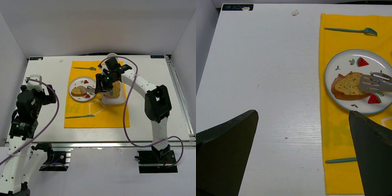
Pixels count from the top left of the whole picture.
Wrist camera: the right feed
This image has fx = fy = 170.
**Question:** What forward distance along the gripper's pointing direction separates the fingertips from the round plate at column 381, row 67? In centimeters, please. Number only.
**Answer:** 29.5

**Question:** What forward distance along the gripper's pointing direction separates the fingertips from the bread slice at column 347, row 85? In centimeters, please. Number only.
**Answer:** 21.8

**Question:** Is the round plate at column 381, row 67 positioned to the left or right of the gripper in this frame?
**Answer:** right

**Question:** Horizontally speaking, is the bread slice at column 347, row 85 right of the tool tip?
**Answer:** Yes.

